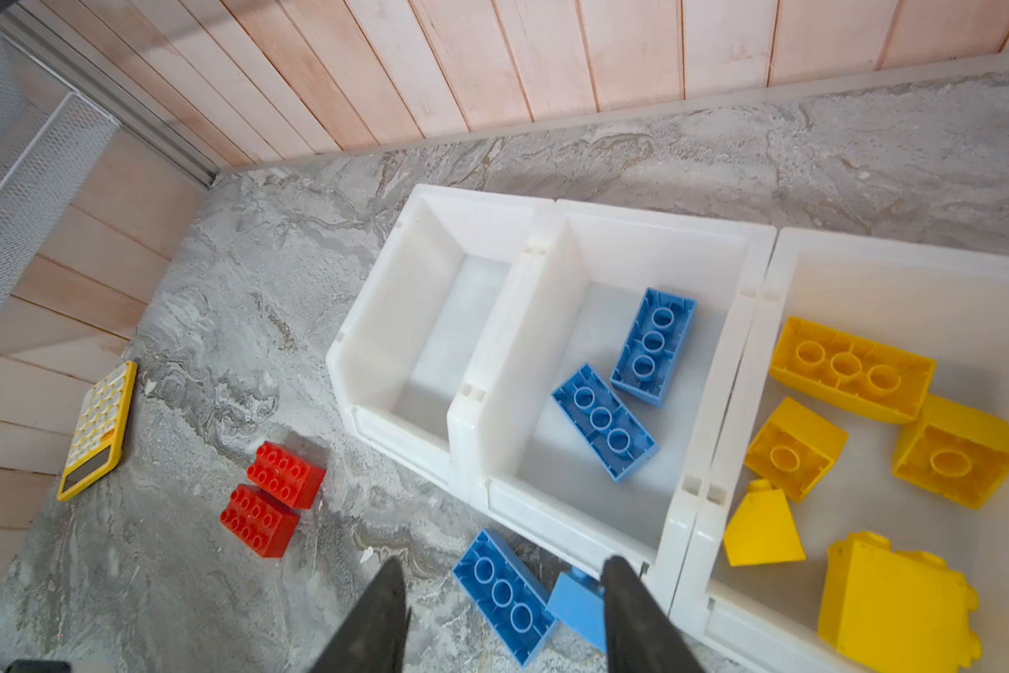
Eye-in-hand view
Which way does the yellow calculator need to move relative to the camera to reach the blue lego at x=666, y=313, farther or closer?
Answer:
closer
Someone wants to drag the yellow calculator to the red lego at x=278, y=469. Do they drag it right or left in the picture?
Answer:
right
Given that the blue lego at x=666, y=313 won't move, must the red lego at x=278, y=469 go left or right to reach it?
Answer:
right
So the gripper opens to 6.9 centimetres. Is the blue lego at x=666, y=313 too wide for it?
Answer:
No
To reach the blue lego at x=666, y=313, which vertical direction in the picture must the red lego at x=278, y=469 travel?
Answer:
up
